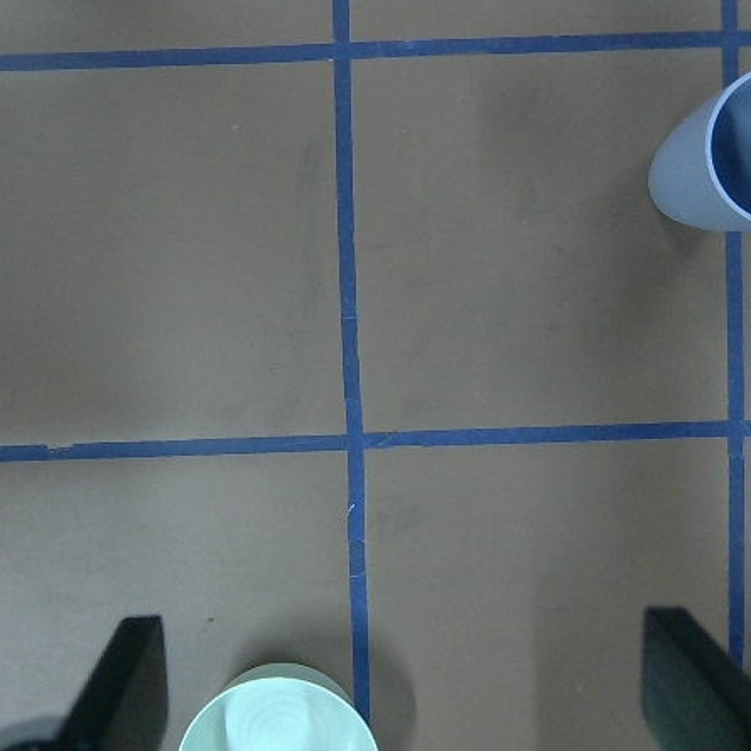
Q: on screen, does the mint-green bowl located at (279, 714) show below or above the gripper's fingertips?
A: Below
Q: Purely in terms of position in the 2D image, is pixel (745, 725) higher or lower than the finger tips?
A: Lower
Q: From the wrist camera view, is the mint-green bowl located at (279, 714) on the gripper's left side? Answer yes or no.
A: Yes
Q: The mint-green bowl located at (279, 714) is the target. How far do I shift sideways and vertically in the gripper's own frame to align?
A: Left by 0.052 metres / down by 0.210 metres
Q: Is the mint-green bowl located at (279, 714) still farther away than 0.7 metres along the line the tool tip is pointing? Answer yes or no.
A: No
